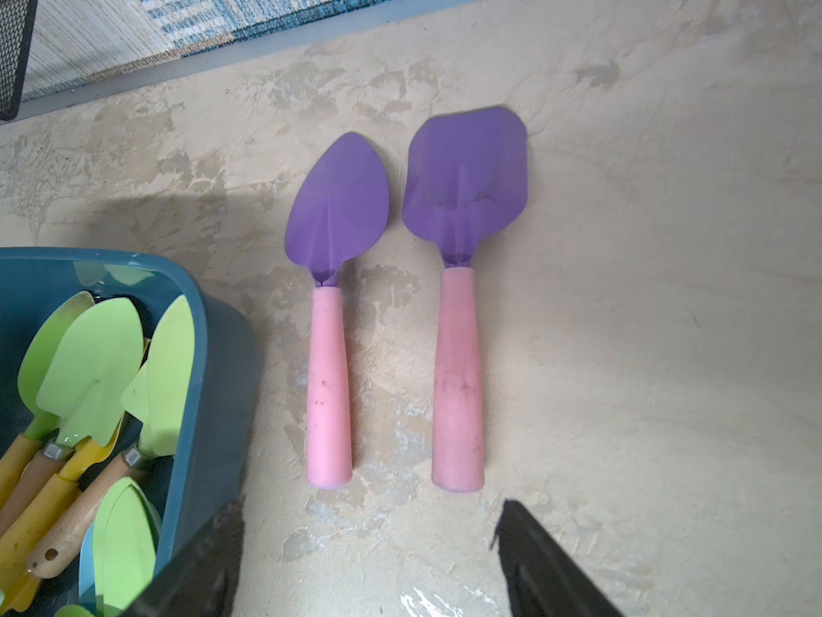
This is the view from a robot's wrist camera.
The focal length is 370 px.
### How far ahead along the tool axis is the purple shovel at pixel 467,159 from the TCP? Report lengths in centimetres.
15.8 cm

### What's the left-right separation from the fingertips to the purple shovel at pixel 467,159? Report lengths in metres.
right: 0.051 m

